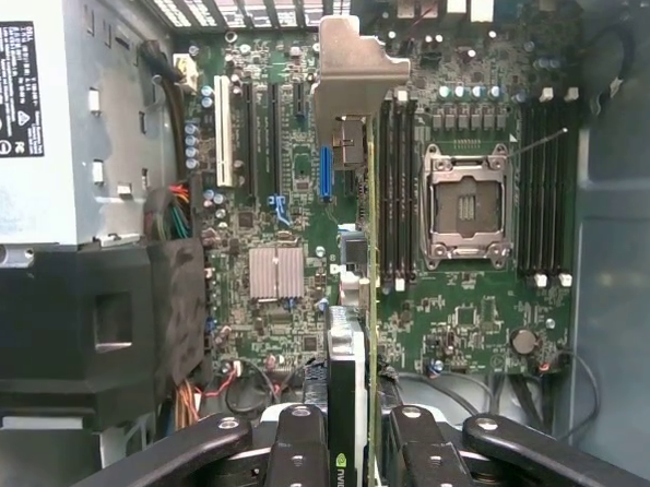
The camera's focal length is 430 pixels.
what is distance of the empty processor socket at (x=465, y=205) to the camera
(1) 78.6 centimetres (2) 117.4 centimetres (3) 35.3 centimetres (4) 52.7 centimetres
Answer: 3
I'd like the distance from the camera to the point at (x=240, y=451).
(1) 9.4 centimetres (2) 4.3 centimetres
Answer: 1
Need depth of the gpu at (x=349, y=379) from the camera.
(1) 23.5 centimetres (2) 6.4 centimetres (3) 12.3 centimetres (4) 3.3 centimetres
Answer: 3
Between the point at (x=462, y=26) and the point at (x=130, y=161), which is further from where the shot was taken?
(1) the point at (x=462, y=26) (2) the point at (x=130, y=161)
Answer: 1
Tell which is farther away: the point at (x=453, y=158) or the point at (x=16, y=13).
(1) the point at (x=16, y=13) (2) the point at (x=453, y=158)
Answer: 2
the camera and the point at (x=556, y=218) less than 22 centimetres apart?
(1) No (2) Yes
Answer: 1
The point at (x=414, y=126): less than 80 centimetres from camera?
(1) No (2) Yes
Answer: 2
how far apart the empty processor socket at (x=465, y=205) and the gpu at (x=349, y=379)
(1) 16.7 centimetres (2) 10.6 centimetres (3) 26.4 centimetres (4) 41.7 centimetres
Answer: 3
